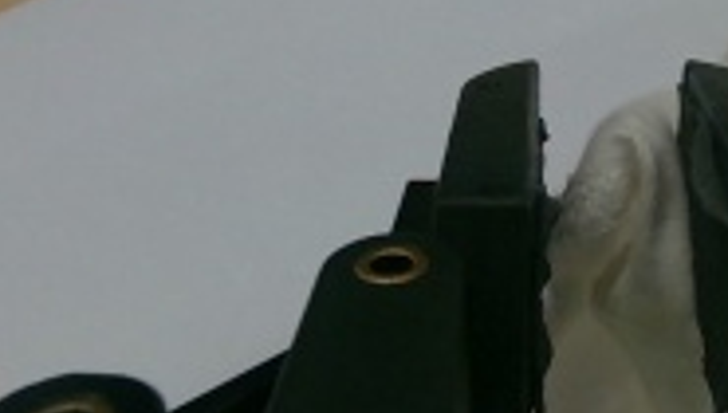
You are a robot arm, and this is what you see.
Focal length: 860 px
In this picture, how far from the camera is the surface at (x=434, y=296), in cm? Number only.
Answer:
7.3
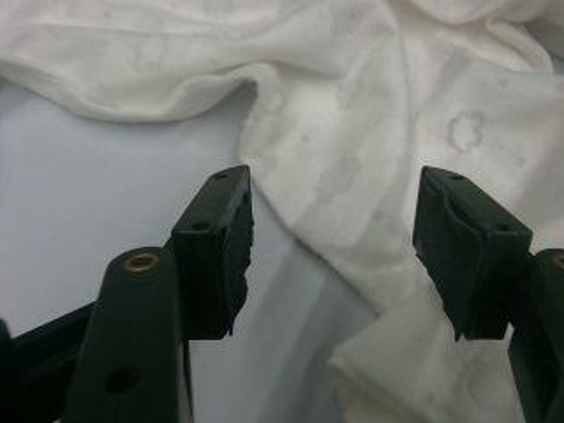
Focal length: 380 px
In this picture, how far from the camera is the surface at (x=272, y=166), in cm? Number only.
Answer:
12.1
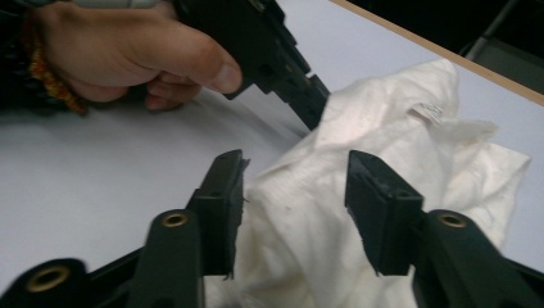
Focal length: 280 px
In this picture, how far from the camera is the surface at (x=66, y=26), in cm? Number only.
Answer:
15.1
